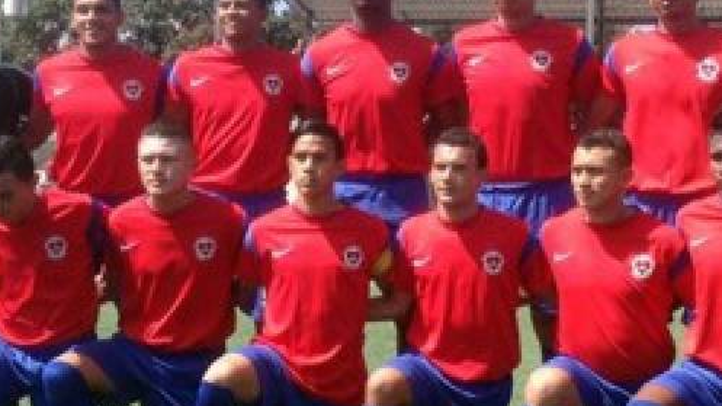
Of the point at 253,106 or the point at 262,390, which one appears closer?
the point at 262,390

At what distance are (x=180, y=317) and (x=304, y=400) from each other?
23.8 inches

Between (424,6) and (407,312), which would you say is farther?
(424,6)

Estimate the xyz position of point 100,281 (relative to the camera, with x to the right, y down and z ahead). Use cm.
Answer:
(-102, 31, 532)

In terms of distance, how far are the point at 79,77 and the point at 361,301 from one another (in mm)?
1728

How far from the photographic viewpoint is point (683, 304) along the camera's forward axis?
4.67m

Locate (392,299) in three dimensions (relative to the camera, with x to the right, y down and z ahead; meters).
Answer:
(0.12, 0.36, 5.01)

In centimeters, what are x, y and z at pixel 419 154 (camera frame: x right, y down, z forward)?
(24, -20, 563)

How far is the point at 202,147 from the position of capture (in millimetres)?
5769

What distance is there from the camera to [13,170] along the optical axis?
512 cm

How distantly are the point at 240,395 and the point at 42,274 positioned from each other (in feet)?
3.24

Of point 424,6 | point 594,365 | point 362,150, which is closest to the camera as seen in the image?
point 594,365

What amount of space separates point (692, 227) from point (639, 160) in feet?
2.08

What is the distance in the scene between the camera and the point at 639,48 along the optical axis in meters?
5.27

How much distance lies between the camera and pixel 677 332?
33.5 feet

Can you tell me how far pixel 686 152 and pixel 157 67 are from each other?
2.29m

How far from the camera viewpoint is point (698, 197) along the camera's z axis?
16.5 feet

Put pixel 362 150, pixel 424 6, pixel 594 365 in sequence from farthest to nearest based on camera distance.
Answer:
pixel 424 6, pixel 362 150, pixel 594 365

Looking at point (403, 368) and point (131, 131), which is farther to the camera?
point (131, 131)

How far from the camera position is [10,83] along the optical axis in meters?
5.88

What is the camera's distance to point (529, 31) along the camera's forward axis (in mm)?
5503

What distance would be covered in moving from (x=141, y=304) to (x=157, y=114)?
1.02m

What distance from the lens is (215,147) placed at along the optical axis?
5736 millimetres
